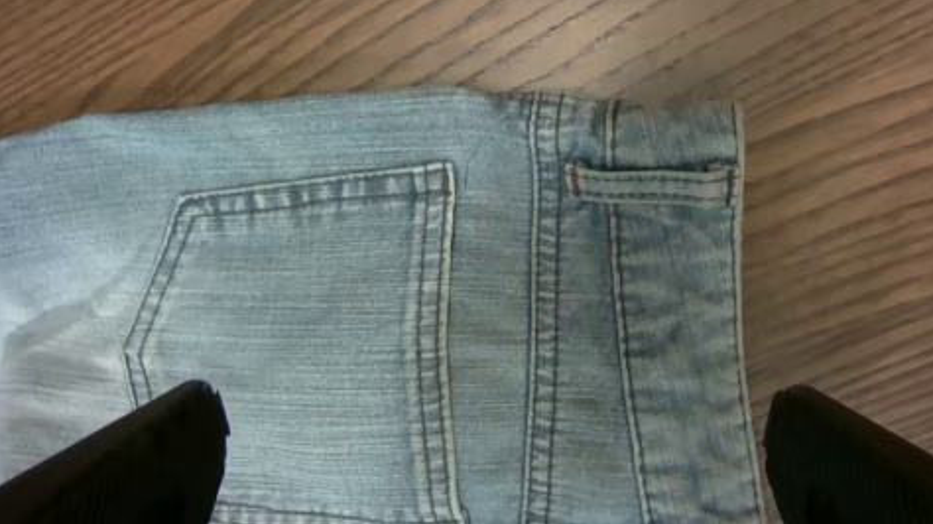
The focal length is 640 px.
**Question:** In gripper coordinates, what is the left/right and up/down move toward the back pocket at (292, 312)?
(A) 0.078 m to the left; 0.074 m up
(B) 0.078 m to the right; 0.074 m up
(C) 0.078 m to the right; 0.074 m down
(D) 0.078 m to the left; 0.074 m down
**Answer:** D

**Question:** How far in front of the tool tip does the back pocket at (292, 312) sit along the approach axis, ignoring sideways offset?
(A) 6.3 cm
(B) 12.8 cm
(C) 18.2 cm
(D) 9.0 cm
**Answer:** B

